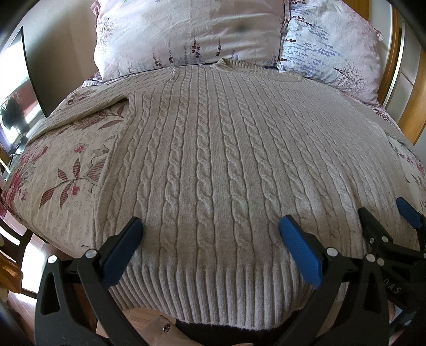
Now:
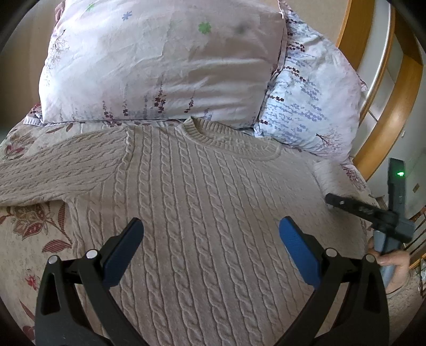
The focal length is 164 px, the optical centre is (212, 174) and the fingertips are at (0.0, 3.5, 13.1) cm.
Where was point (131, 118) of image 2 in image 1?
[175, 64]
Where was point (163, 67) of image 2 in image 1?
[193, 25]
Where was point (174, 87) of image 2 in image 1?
[204, 37]
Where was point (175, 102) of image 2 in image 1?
[207, 47]
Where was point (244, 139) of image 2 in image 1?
[267, 71]
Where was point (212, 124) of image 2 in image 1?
[240, 62]
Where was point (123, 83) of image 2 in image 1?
[166, 39]
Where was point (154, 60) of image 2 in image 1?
[185, 22]
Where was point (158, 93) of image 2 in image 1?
[193, 42]
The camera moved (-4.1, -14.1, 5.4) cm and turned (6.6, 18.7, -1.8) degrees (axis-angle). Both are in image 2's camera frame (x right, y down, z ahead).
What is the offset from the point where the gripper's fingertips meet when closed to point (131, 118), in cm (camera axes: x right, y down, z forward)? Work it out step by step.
In image 1: (175, 64)
Lens distortion: too large to triangulate
Depth by eye ≈ 27.4 cm
Right of the camera ≈ -15.4 cm
Down from the camera ≈ -10.6 cm
Offset = (right, down, depth) − fingertips = (-15.4, -10.6, 27.4) − (0.0, 3.5, 13.1) = (-15.4, -14.1, 14.3) cm
Would the fingertips close on that exact spot? no
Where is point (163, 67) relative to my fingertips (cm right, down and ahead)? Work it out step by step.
In image 1: (193, 25)
Lens distortion: too large to triangulate
Depth by eye ≈ 21.4 cm
Right of the camera ≈ -7.8 cm
Down from the camera ≈ -17.1 cm
Offset = (right, down, depth) − fingertips = (-7.8, -17.1, 21.4) − (0.0, 3.5, 13.1) = (-7.8, -20.6, 8.3) cm
Would the fingertips close on that exact spot? no
